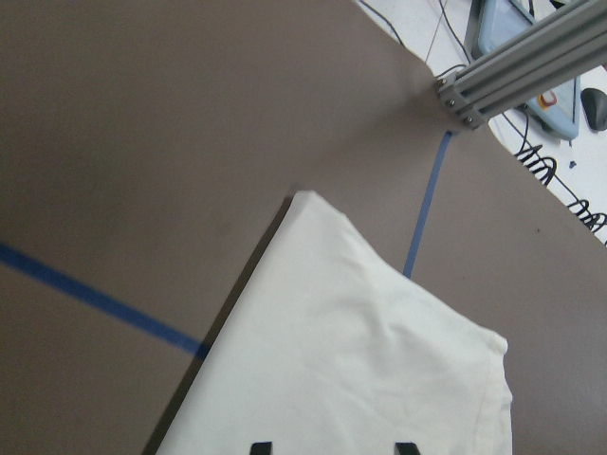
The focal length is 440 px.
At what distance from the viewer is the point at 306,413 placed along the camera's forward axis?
32.4 centimetres

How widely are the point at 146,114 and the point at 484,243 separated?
375mm

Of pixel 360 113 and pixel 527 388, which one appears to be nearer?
pixel 360 113

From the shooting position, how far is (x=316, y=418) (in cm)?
32.7

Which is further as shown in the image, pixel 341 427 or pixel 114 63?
pixel 341 427

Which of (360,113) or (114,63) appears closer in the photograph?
(114,63)

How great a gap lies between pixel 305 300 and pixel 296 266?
1.07 inches

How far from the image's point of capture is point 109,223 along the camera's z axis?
283 millimetres

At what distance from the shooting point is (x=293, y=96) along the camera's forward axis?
0.394m

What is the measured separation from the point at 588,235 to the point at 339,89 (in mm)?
455

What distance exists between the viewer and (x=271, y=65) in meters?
0.389

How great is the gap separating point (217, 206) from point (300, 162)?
0.090 m

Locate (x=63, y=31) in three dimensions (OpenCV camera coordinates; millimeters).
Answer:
(-162, -134, 296)

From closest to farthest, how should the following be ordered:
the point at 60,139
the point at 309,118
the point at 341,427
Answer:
the point at 60,139, the point at 341,427, the point at 309,118

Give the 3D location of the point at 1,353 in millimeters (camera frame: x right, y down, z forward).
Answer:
(-163, 66, 236)

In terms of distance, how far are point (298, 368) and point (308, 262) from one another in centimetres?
8.3

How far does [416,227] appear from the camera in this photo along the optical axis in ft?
1.443

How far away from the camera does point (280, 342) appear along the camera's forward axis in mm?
327

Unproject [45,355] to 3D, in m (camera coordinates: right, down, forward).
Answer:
(-0.145, 0.071, 0.246)

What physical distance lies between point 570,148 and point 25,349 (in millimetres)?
987

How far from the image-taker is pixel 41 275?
10.05 inches

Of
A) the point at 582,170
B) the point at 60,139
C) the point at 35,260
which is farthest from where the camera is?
the point at 582,170

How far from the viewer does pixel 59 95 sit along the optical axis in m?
0.285
